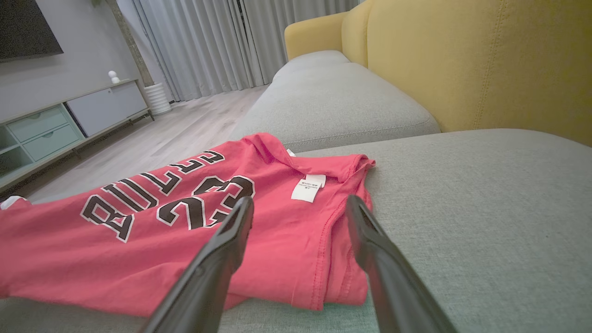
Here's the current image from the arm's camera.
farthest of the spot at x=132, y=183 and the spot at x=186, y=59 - The spot at x=186, y=59.
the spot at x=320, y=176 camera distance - 0.278 m.
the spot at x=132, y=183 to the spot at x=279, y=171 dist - 0.168 m.
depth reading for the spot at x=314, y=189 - 0.250 m.
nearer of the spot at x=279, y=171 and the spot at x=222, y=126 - The spot at x=279, y=171.
